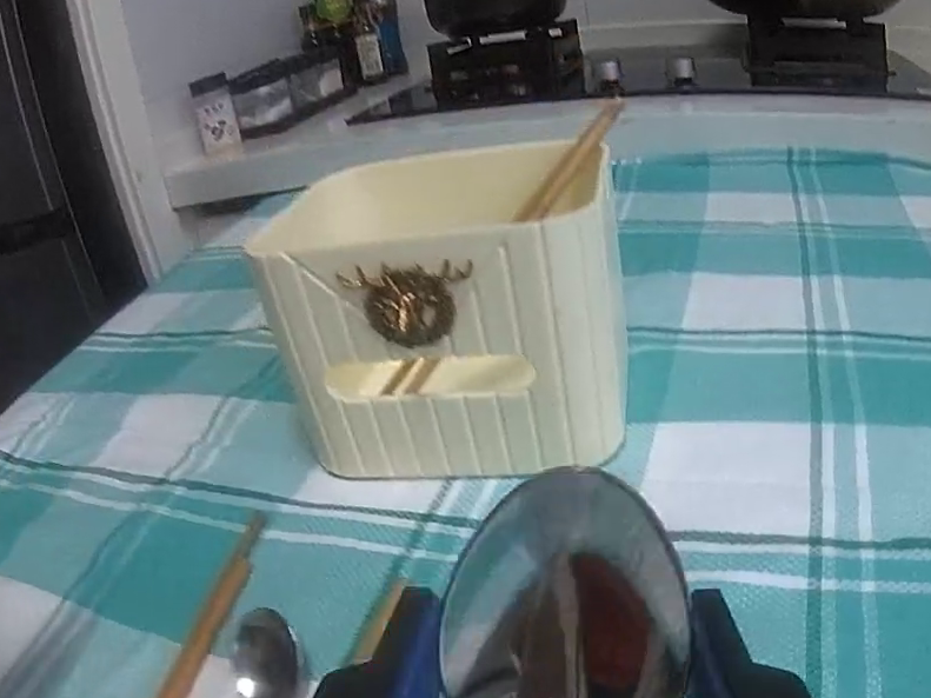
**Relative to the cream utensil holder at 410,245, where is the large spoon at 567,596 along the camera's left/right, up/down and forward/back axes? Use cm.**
5.9 cm right / 9.2 cm down / 16.8 cm back

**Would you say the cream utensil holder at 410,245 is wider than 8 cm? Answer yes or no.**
yes

